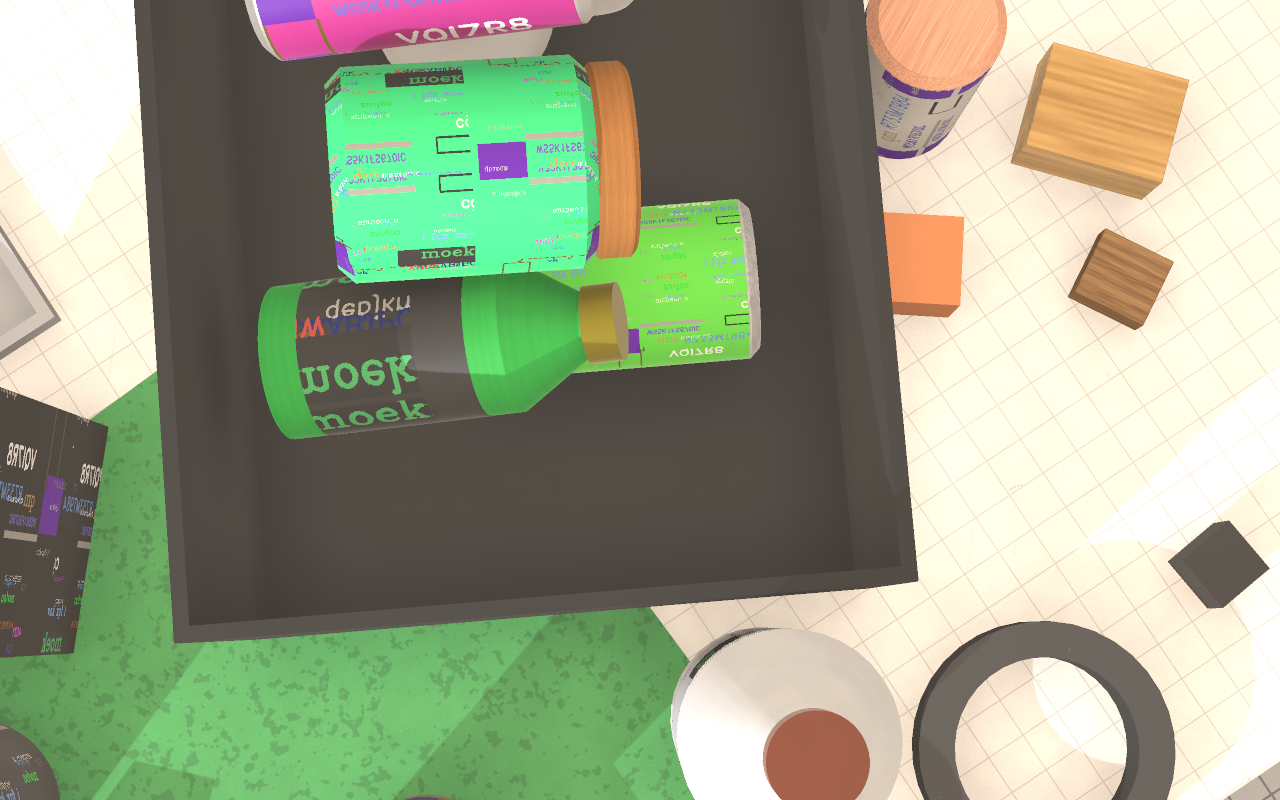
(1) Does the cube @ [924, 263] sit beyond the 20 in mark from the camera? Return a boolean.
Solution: True
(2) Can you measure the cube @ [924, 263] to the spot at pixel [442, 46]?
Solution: Roughly 8.6 in.
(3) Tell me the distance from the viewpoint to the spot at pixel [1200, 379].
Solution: Roughly 37.9 in.
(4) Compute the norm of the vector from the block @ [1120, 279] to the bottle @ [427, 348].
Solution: Roughly 12.0 in.
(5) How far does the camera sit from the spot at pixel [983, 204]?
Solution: Roughly 38.1 in.
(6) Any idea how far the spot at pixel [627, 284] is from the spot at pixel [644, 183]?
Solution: Roughly 3.4 in.
